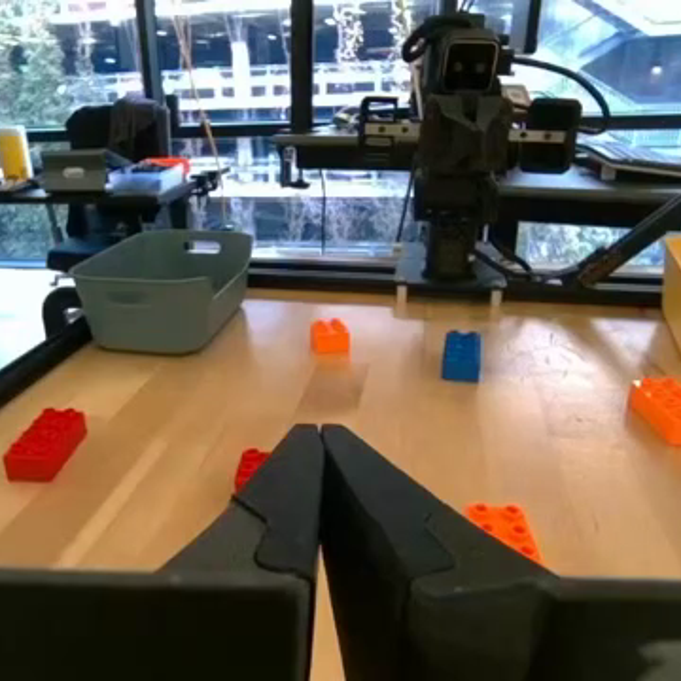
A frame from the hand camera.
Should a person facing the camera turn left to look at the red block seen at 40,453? No
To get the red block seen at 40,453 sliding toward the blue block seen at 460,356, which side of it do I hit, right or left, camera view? Left
